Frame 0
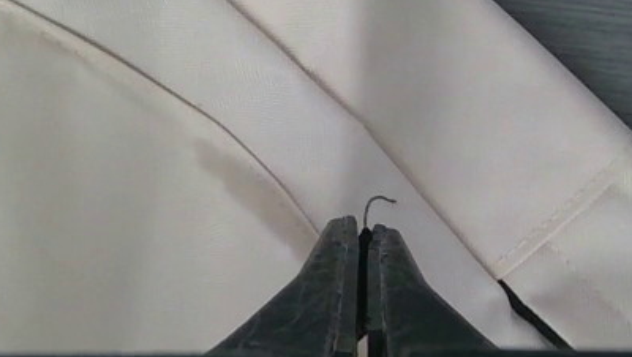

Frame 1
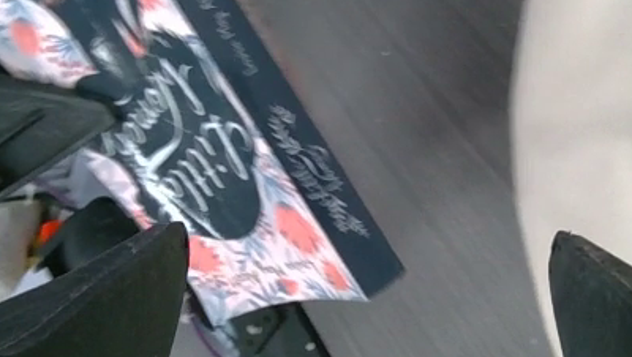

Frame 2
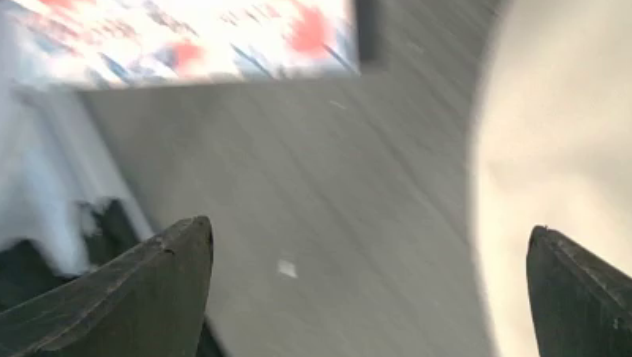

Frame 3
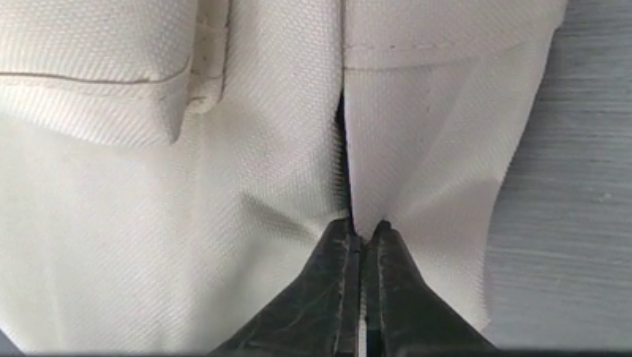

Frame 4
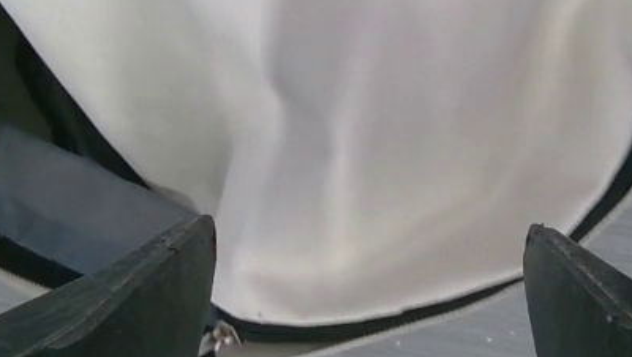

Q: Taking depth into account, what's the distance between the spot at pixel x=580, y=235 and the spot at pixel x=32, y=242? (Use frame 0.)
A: 7.0 inches.
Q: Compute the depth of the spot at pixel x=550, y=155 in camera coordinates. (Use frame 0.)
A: 7.6 inches.
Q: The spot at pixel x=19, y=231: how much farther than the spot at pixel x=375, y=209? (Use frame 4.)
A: 2.0 inches.
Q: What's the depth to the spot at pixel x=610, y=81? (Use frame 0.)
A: 7.9 inches.
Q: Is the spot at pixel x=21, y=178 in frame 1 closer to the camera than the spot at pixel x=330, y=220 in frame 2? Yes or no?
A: Yes.
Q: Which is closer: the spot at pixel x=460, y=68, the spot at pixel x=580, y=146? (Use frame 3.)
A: The spot at pixel x=460, y=68.
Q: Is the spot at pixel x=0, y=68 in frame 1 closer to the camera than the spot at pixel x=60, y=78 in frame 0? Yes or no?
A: No.
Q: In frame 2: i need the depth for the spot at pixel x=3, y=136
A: 32.2 inches.
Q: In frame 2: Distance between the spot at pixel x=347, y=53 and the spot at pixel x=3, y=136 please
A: 28.0 inches.
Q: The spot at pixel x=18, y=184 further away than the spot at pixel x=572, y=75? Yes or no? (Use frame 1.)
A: Yes.
